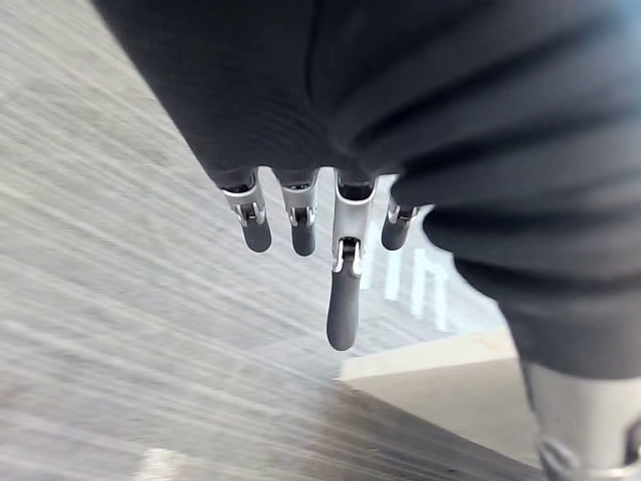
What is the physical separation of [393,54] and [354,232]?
0.274 feet

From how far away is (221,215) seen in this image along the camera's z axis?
49.5 centimetres

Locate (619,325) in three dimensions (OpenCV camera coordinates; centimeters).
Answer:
(5.9, 1.6, 6.1)

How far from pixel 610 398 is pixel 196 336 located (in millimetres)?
451

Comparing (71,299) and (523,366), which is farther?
(71,299)

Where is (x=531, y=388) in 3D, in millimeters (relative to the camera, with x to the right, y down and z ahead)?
(60, 41, 89)

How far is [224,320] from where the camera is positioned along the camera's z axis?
0.459 meters

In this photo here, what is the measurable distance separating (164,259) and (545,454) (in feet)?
1.528

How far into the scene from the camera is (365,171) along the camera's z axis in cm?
8.8

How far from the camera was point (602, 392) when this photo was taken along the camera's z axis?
0.235ft

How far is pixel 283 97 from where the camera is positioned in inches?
2.67

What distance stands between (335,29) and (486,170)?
0.037 meters

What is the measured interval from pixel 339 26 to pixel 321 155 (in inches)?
1.40

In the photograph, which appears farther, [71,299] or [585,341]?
[71,299]

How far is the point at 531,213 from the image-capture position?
0.192 feet

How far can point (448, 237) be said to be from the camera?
74 mm

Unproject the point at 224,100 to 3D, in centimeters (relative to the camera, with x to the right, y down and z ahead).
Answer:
(-2.4, -3.4, 7.0)

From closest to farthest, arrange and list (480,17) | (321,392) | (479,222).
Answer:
(480,17) < (479,222) < (321,392)

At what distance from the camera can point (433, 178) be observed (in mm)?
66

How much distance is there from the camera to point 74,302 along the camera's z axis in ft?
1.253

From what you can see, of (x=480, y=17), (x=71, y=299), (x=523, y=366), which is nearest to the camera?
(x=480, y=17)

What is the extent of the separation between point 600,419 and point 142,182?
0.533 m

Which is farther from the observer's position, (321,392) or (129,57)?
(321,392)
